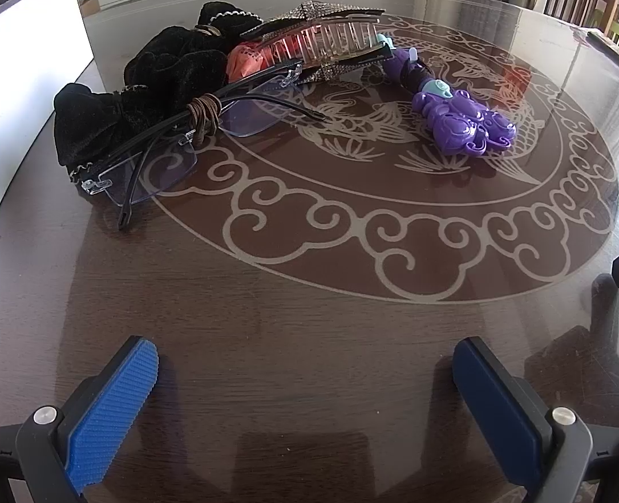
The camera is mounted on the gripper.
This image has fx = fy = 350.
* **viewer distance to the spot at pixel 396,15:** 31.7 centimeters.
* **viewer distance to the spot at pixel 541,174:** 17.1 centimeters.
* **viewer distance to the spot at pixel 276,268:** 13.5 centimeters.
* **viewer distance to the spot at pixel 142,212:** 15.1 centimeters.
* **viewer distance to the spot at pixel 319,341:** 11.9 centimeters.
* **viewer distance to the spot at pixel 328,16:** 17.8 centimeters.
